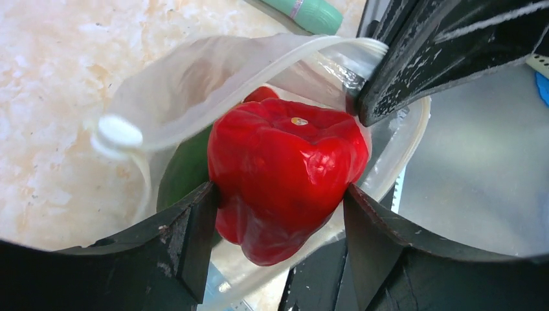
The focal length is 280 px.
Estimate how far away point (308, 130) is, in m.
0.119
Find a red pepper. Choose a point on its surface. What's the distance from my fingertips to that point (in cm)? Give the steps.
Where the fingertips would meet: at (279, 192), depth ≈ 14.9 cm
Red pepper: at (289, 149), depth ≈ 10.5 cm
Ahead = object depth - fingertip depth = 10.5 - 14.9 = -4.4 cm
Right of the fingertips ≈ 0.4 cm
Down from the fingertips ≈ -2.2 cm
Straight-line distance = sqrt(ahead^2 + right^2 + down^2) = sqrt((-4.4)^2 + 0.4^2 + (-2.2)^2) = 4.9 cm
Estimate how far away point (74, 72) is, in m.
0.288
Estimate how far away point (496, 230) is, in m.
0.455
